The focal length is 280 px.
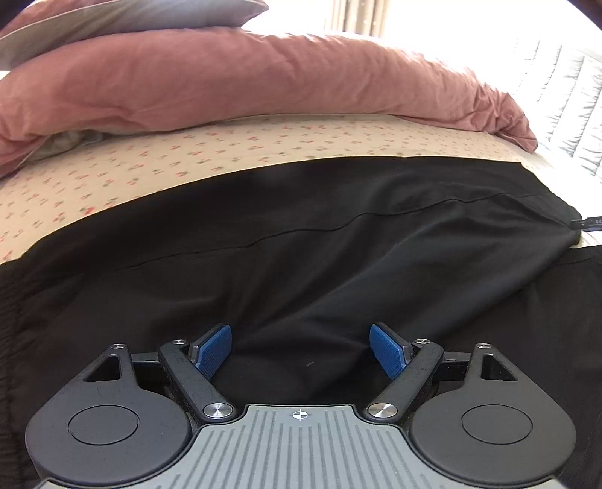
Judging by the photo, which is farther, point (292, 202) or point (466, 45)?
point (466, 45)

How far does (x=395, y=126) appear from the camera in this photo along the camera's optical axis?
1.705ft

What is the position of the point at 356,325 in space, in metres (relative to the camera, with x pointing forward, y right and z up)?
(0.150, 0.030, -0.036)

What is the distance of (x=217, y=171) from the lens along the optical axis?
0.289 meters

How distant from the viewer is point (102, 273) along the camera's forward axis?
0.169 meters

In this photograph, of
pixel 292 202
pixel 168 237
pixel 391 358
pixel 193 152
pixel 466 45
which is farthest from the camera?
pixel 466 45

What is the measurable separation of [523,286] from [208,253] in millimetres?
267

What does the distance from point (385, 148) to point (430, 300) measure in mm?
300

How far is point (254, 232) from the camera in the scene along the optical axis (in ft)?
0.694

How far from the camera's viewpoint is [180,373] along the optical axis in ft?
0.249

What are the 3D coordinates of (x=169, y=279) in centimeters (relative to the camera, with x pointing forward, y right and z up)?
(17.7, -9.0, -1.4)

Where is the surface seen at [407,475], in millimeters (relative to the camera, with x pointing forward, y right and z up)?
(39, 20, -41)

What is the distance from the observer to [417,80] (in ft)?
1.645

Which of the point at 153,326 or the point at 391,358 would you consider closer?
the point at 391,358

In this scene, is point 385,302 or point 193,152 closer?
point 385,302

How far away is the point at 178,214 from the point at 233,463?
0.198 meters

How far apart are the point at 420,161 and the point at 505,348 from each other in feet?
1.004

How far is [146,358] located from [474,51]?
1930 millimetres

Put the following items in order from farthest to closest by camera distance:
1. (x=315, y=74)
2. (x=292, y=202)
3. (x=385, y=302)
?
(x=315, y=74)
(x=292, y=202)
(x=385, y=302)

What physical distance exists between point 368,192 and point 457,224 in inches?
3.89

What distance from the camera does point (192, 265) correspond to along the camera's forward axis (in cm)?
18.7

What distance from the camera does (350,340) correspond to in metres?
0.140

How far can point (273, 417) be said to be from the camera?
0.058m
